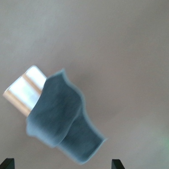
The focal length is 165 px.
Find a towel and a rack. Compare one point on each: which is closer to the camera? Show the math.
Towel: at (61, 120), depth ≈ 35.7 cm
Rack: at (24, 92), depth ≈ 43.9 cm
Compare the depths: 35.7 < 43.9
Answer: towel
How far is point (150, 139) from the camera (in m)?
0.578
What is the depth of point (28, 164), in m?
0.494
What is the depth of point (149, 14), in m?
0.474
